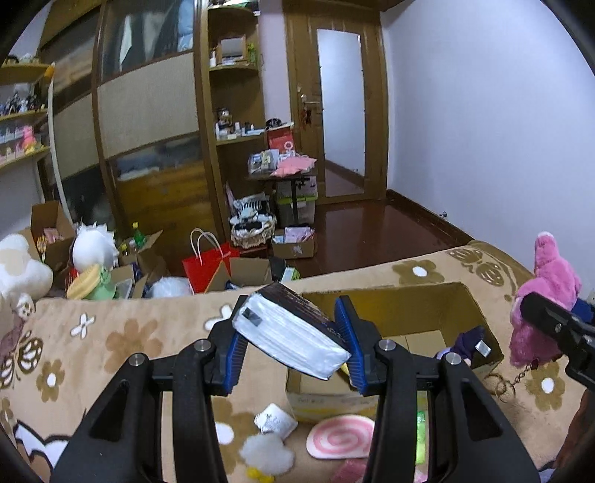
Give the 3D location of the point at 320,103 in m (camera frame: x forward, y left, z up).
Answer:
(1.614, -0.210, 1.139)

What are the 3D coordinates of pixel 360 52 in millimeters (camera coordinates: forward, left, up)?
(1451, -582, 1686)

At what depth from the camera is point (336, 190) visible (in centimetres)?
207.6

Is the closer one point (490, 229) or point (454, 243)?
point (490, 229)

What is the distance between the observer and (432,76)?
1135mm

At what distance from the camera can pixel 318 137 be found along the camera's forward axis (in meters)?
1.751

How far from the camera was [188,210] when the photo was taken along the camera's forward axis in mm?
1300

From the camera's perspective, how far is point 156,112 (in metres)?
0.916

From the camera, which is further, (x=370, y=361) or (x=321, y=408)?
(x=321, y=408)

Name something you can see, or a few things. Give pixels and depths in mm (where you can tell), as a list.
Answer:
- open cardboard box (461, 297): 258 mm
- red bag (208, 266): 833 mm
- small silver pouch (275, 418): 232 mm
- purple soft toy (466, 343): 193 mm
- pink swirl cushion (340, 437): 169 mm
- white fluffy toy (266, 453)

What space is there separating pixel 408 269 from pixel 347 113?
5.757 feet

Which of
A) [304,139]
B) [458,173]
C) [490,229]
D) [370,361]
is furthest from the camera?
[304,139]

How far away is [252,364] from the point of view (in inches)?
12.34

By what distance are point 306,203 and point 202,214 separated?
2.307ft

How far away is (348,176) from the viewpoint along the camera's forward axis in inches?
80.18

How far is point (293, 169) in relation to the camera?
1.091 meters

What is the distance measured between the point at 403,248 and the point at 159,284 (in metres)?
1.420

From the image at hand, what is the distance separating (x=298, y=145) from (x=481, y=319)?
1.785m
